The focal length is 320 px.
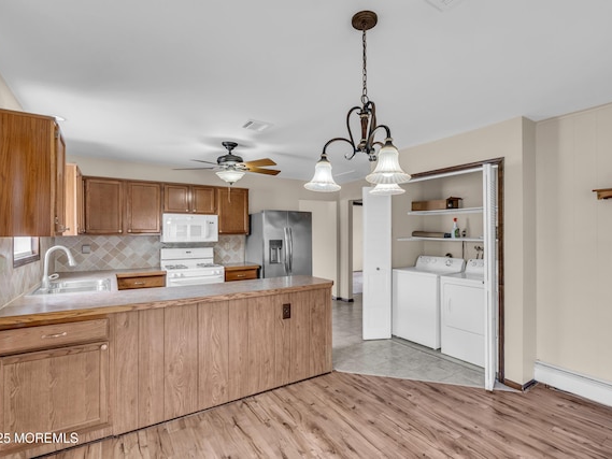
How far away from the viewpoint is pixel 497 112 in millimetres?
2791

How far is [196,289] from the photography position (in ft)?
9.15

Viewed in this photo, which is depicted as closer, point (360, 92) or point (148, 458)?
point (148, 458)

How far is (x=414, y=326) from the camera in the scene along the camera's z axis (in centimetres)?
402

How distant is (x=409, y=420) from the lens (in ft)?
7.94

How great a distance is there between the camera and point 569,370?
2823 mm

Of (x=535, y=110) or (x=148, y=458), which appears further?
(x=535, y=110)

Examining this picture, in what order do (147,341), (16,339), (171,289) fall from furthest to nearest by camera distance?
(171,289), (147,341), (16,339)

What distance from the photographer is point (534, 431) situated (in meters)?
2.26

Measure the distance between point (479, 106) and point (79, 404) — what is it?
3738mm

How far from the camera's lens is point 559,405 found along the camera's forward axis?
2.60 m

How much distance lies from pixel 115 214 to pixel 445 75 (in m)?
4.40

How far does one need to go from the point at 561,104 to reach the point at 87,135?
4.64m

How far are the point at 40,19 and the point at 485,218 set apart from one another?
334 cm

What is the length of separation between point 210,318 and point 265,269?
2.62 m

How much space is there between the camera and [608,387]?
2.59m

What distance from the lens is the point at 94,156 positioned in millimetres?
4546

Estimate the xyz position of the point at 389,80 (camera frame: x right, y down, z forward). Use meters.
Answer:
(0.60, -1.06, 2.26)

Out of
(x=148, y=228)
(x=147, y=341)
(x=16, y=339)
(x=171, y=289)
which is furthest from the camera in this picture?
(x=148, y=228)

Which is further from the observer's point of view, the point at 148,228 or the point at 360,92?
the point at 148,228

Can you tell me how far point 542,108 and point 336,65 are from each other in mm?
1938

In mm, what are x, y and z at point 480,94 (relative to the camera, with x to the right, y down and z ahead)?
(1353, -1050, 2455)

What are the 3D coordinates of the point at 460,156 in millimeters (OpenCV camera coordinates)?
(1648, -776, 3369)
